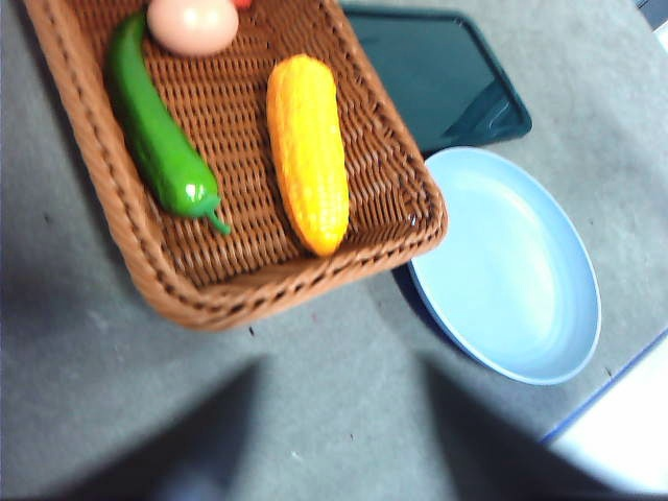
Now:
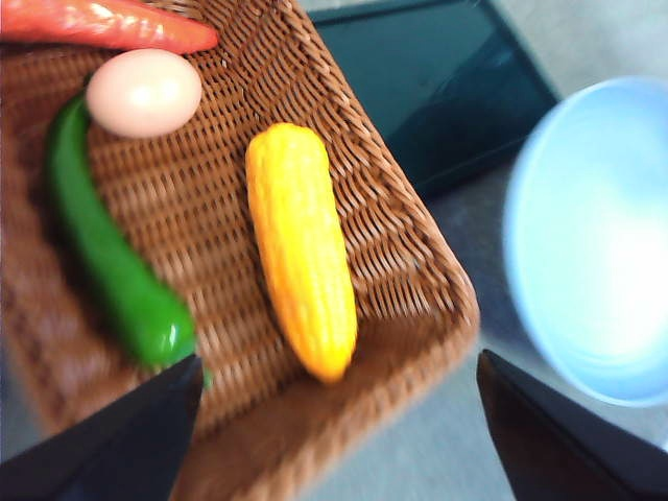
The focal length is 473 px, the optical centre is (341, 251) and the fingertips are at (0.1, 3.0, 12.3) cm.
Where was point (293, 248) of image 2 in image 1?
[303, 144]
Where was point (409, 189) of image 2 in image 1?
[399, 121]
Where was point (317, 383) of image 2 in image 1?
[312, 256]
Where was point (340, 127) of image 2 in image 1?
[347, 71]
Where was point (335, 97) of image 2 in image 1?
[345, 46]
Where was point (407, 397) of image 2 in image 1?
[387, 261]
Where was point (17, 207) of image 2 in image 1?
[89, 71]
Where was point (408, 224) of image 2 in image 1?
[396, 149]
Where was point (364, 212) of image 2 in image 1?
[361, 141]
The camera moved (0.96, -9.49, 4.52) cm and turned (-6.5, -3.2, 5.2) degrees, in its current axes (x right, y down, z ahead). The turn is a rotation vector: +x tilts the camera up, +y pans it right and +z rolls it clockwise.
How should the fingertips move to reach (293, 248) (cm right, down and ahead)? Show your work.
Same point in image 1: (303, 144)
Lens distortion: small
Without the rotation = (303, 144) rotated by (6.5, 3.2, -5.2) degrees = (316, 89)
Parallax in y = 89 − 248 = -159 px
Pixels from centre = 89 − 251 = -162 px
Depth = (focal length × move down − pixels from centre × move ahead) ÷ parallax = (473 × (-9.49) − (-162) × 4.52) ÷ (-159) = (-4488.77 − (-732.24)) ÷ (-159) = -3756.53 ÷ (-159) = 23.6 cm
Right of the camera = (x − centre x) × depth ÷ focal length = (293 − 341) × 23.6 ÷ 473 = -2.4 cm
Down from the camera = (y − centre y) × depth ÷ focal length = (248 − 251) × 23.6 ÷ 473 = -0.1 cm
Offset = (right, down, depth) − fingertips = (-2.4, -0.1, 23.6) − (0.1, 3.0, 12.3) = (-2.5, -3.1, 11.3) cm
Would closing now pinch that exact spot? no
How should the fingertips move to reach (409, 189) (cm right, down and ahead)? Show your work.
Same point in image 1: (399, 121)
Lens distortion: small
Without the rotation = (399, 121) rotated by (6.5, 3.2, -5.2) degrees = (414, 54)
Parallax in y = 54 − 189 = -135 px
Pixels from centre = 54 − 251 = -197 px
Depth = (focal length × move down − pixels from centre × move ahead) ÷ parallax = (473 × (-9.49) − (-197) × 4.52) ÷ (-135) = (-4488.77 − (-890.44)) ÷ (-135) = -3598.33 ÷ (-135) = 26.7 cm
Right of the camera = (x − centre x) × depth ÷ focal length = (409 − 341) × 26.7 ÷ 473 = 3.8 cm
Down from the camera = (y − centre y) × depth ÷ focal length = (189 − 251) × 26.7 ÷ 473 = -3.5 cm
Offset = (right, down, depth) − fingertips = (3.8, -3.5, 26.7) − (0.1, 3.0, 12.3) = (3.7, -6.5, 14.4) cm
Would closing now pinch that exact spot? no
